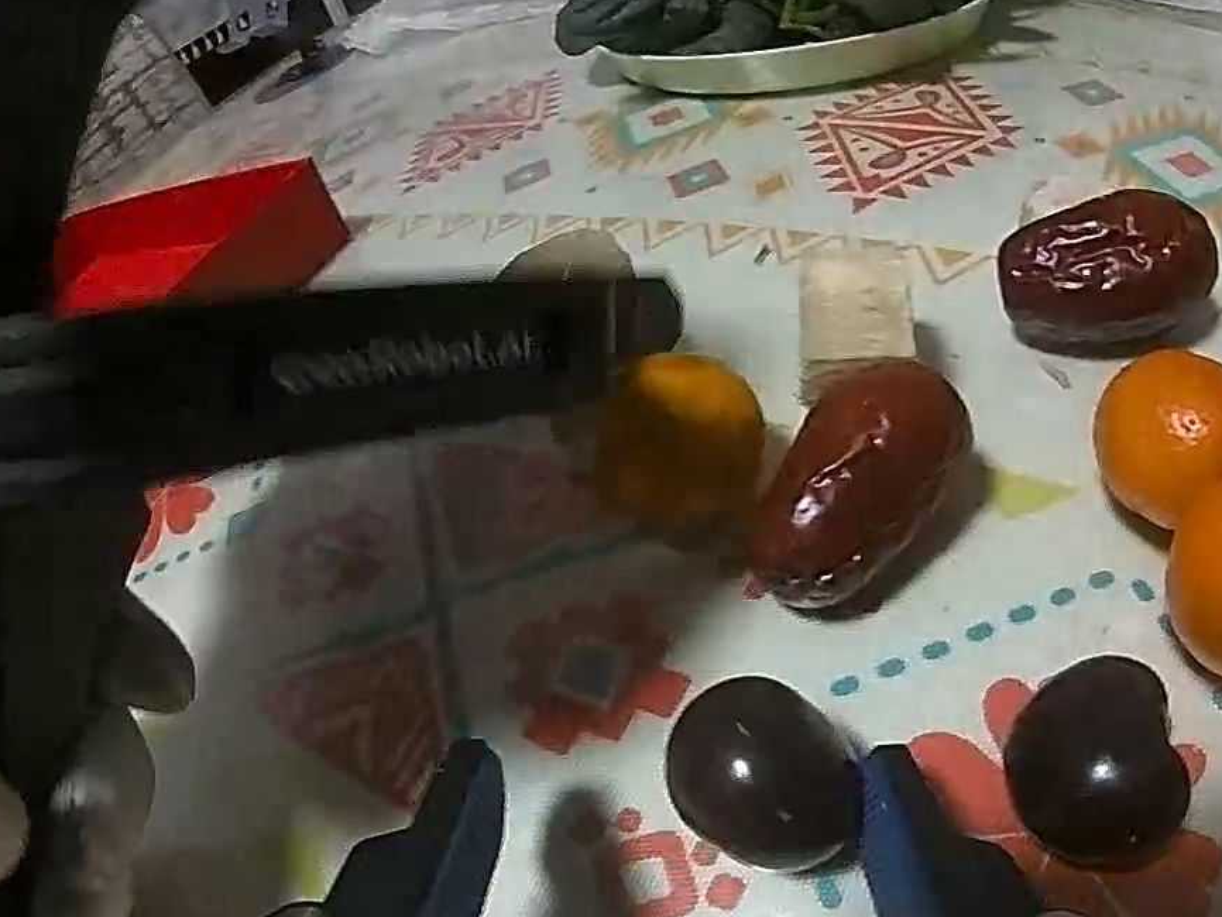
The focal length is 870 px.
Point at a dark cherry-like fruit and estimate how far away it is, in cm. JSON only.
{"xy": [758, 785], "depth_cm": 11.2}
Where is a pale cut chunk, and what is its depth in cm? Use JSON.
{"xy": [857, 319], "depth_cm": 15.5}
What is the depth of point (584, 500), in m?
0.18
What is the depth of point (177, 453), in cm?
7.5
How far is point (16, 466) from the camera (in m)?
0.07
